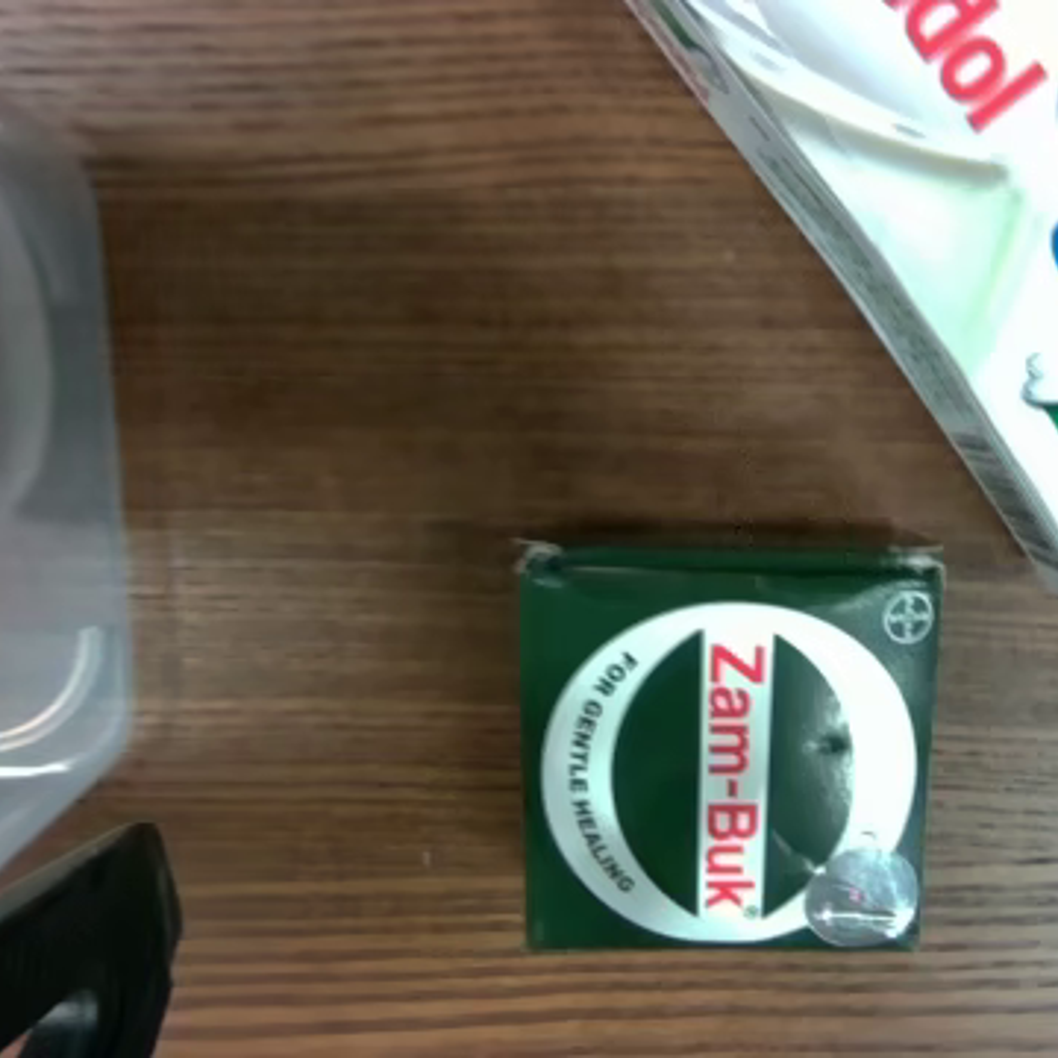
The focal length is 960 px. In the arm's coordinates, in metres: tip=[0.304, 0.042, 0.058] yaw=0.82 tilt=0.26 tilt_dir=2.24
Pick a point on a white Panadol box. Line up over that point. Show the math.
White Panadol box: at (991, 142)
Going straight down, the gripper lands at: (640, 720)
Error right in the picture: about 0.044 m
Error up in the picture: about 0.078 m
Picture right, in the arm's axes = (cos(yaw), sin(yaw)) = (cos(0.82), sin(0.82)) = (0.682, 0.731)
Picture up, in the arm's axes = (-sin(yaw), cos(yaw)) = (-0.731, 0.682)
Move = error right * picture right + error up * picture up = 0.044 * (0.682, 0.731) + 0.078 * (-0.731, 0.682) = (-0.027, 0.085) m
New position = tip + move = (0.304, 0.042) + (-0.027, 0.085) = (0.277, 0.127) m
Distance to move = sqrt((-0.027)^2 + 0.085^2) = 0.089 m
Lined up already (within 0.02 m)? 0.089 >= 0.02, so no
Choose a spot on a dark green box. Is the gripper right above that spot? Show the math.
Dark green box: at (730, 665)
Going straight down, the gripper lands at: (640, 720)
Error right in the picture: about 0.012 m
Error up in the picture: about 0.009 m
Picture right, in the arm's axes = (cos(yaw), sin(yaw)) = (cos(0.82), sin(0.82)) = (0.682, 0.731)
Picture up, in the arm's axes = (-sin(yaw), cos(yaw)) = (-0.731, 0.682)
Move = error right * picture right + error up * picture up = 0.012 * (0.682, 0.731) + 0.009 * (-0.731, 0.682) = (0.002, 0.015) m
New position = tip + move = (0.304, 0.042) + (0.002, 0.015) = (0.306, 0.057) m
Distance to move = sqrt(0.002^2 + 0.015^2) = 0.015 m
Lined up (within 0.02 m)? 0.015 < 0.02, so yes
